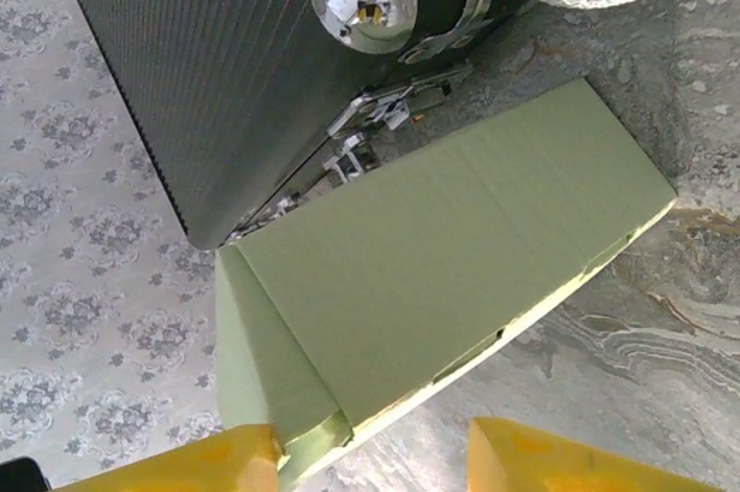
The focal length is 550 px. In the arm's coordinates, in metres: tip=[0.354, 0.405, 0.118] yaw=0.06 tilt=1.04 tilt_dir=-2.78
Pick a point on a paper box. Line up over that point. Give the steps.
Paper box: at (439, 267)
Spot straight below the gripper: (714, 243)
Gap right in the image ≈ -0.019 m
Gap up in the image ≈ 0.011 m, after correcting for the viewing angle (in raw pixels, the point is below the landing spot)
Image right, in the arm's axes = (cos(yaw), sin(yaw)) = (cos(0.06), sin(0.06)) = (0.998, 0.060)
Image up, in the arm's axes = (-sin(yaw), cos(yaw)) = (-0.060, 0.998)
Move = gap right × image right + gap up × image up = -0.019 × (0.998, 0.060) + 0.011 × (-0.060, 0.998) = (-0.020, 0.010) m
Goal = tip + move = (0.354, 0.405) + (-0.020, 0.010) = (0.334, 0.415) m
Length of the move = √((-0.020)² + 0.010²) = 0.022 m
Lined up to begin with (within 0.02 m)? 0.022 ≥ 0.02, so no
